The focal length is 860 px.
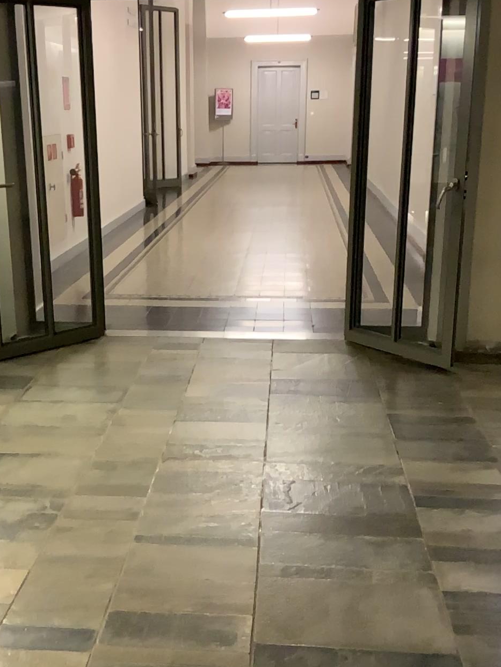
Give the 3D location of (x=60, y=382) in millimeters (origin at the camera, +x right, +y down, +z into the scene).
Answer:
(-1034, 264, 4615)

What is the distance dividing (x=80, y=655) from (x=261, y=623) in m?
0.54

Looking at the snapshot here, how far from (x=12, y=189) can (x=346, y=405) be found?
7.51 ft

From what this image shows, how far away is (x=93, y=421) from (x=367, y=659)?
2058mm

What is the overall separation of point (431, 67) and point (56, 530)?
3150mm

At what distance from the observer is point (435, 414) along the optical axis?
4.29m

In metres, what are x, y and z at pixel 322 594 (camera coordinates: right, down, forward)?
(0.23, 0.83, 2.72)

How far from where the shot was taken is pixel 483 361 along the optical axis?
5077 mm

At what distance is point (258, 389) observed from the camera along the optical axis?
4.54 meters

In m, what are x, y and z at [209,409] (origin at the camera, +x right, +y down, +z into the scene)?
(-0.20, 0.38, 4.26)

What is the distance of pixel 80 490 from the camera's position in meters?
3.42

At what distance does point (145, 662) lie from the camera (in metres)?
2.38

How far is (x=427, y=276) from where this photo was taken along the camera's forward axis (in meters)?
4.86

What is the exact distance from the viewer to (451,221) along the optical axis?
4.75 meters

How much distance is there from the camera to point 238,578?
2.81 m

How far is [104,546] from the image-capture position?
9.83 ft
